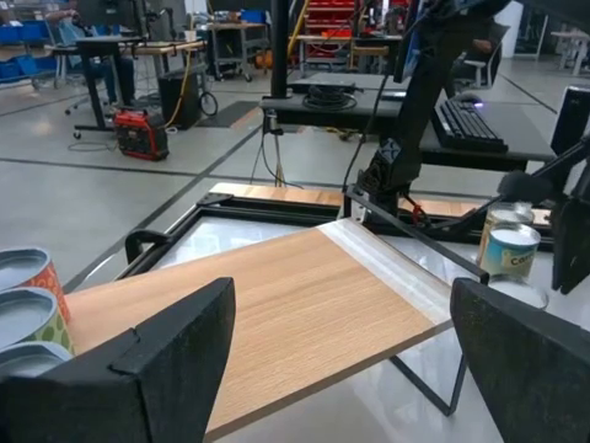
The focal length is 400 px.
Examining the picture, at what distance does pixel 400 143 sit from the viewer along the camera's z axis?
645 millimetres

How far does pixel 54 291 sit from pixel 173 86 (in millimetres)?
4388

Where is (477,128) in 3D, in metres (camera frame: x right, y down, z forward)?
(0.481, -0.244, 1.029)

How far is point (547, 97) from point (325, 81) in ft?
14.036

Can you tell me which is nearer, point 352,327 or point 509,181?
point 352,327

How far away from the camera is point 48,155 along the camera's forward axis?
3.774m

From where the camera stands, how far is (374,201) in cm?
72.3

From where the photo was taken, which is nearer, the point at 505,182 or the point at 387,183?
the point at 505,182

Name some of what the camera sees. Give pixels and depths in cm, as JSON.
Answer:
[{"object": "shelf", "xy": [279, 295], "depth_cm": 35.8}]

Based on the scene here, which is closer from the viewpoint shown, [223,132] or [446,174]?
[446,174]

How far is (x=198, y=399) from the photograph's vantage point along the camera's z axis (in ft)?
0.268

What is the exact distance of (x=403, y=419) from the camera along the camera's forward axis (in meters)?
0.407

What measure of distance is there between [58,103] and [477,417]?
239.21 inches

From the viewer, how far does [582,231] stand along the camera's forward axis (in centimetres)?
37.6

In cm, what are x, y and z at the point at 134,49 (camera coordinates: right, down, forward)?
(-157.0, -168.5, 395.4)

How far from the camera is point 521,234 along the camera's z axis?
1.783ft

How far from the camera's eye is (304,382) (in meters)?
0.274

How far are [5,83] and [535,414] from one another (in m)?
6.655
